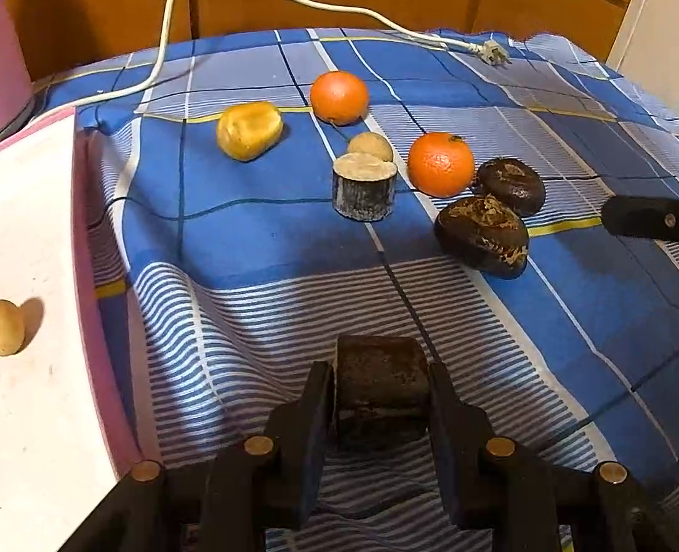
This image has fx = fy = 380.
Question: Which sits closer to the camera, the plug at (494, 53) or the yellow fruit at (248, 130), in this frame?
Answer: The yellow fruit is in front.

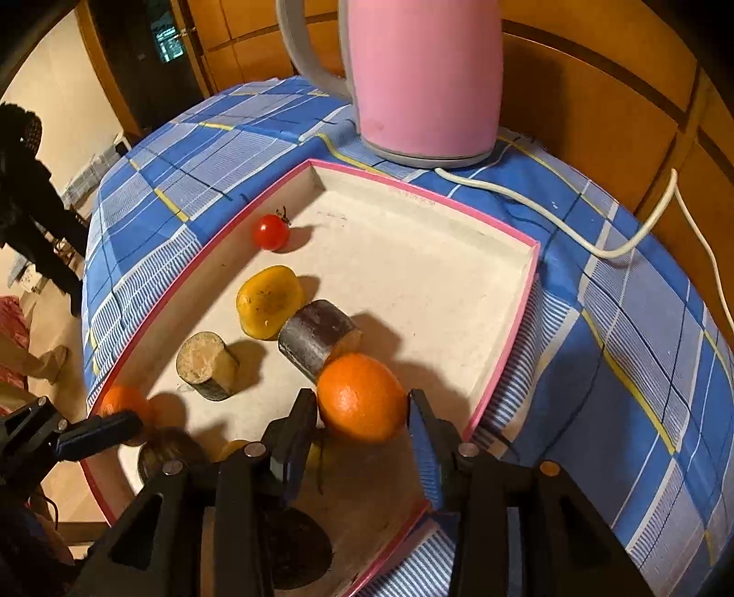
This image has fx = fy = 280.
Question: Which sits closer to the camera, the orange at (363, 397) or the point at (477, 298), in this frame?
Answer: The orange at (363, 397) is in front.

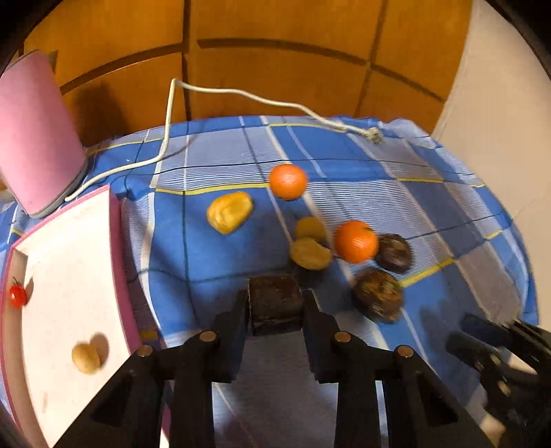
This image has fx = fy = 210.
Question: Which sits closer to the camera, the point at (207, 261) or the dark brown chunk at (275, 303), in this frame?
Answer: The dark brown chunk at (275, 303) is in front.

